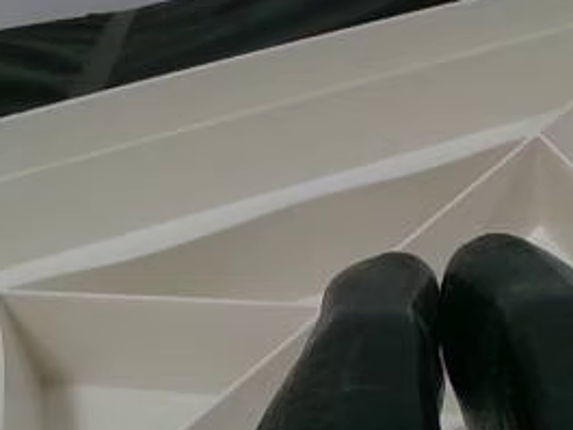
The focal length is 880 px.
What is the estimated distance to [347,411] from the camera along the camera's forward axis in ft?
0.216

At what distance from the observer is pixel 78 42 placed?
1.901ft

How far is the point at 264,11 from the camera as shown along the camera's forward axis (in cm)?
53.5

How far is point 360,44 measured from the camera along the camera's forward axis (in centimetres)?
29.2

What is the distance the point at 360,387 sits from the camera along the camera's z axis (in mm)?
68

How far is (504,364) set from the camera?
0.236 feet

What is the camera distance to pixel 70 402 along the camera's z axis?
203 millimetres

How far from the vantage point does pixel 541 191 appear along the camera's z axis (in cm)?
22.4
